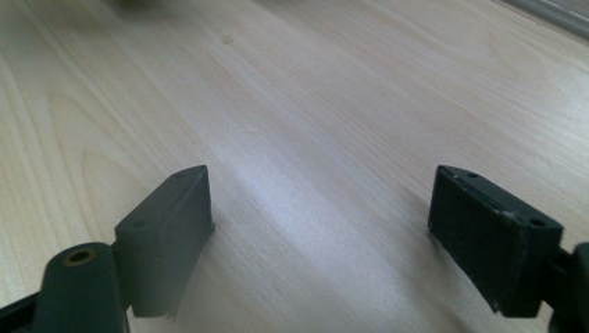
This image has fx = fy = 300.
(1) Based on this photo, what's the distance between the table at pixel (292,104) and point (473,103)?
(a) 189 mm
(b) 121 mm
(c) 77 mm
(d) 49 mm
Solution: c
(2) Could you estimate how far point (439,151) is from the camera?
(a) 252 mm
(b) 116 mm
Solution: b
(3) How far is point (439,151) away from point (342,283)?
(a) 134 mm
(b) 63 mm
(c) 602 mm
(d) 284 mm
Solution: b
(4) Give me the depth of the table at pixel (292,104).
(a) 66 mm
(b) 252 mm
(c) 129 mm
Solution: c
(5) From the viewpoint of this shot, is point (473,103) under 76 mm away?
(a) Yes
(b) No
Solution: b
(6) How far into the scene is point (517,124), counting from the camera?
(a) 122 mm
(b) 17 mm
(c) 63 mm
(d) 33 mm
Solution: a
